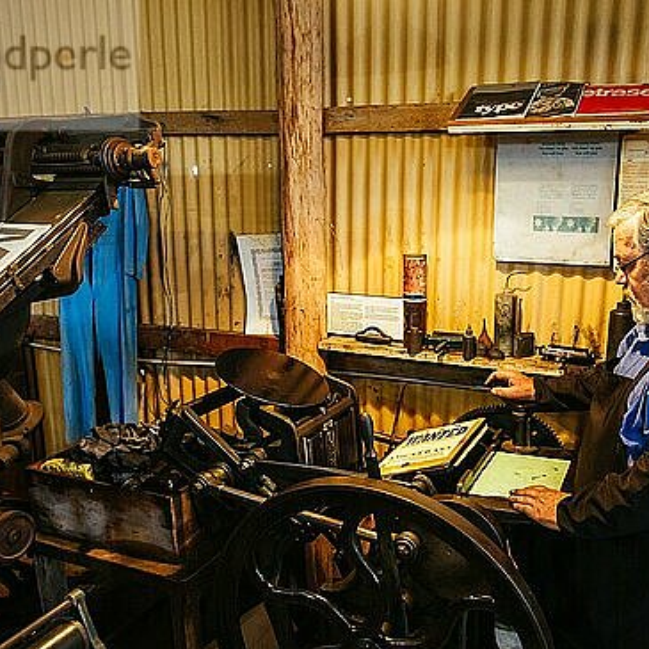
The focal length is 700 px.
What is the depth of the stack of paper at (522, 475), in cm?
209.4
